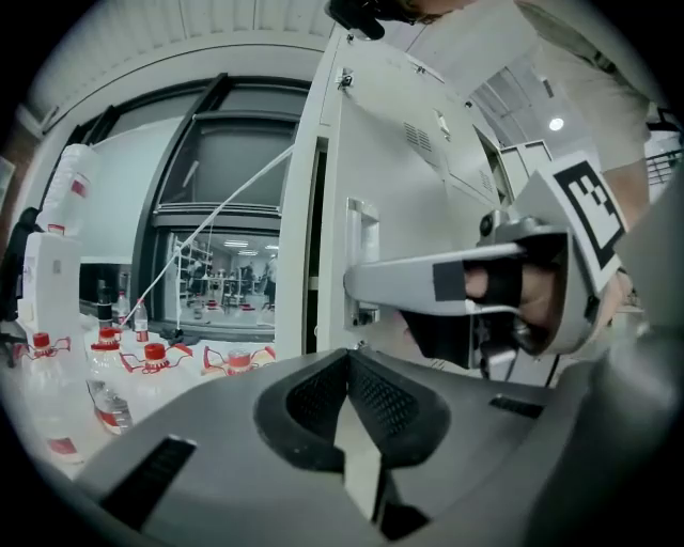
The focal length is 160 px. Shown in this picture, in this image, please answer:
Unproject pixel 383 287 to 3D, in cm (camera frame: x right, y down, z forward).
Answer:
(2.1, 0.9, 8.9)

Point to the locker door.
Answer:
[429,182]

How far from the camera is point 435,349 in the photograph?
0.118 m

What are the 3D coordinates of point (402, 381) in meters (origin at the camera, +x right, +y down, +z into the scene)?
(0.028, 0.054, 0.068)

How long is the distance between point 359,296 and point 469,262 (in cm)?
6.5

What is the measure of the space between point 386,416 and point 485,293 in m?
0.083

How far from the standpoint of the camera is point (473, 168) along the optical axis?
0.333 metres

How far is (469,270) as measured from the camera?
64 millimetres

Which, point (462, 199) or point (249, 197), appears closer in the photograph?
point (462, 199)

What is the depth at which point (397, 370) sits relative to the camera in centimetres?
7.9

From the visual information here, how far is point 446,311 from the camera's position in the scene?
0.069 m

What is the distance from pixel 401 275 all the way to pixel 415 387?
0.056 metres

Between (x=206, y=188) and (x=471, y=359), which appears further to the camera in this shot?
(x=206, y=188)

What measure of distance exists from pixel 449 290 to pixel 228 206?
103.1 centimetres

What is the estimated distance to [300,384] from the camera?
6.8 centimetres

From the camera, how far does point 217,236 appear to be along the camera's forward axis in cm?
82.4

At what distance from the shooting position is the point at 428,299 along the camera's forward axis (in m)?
0.074

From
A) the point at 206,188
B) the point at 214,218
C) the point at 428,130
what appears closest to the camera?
the point at 428,130
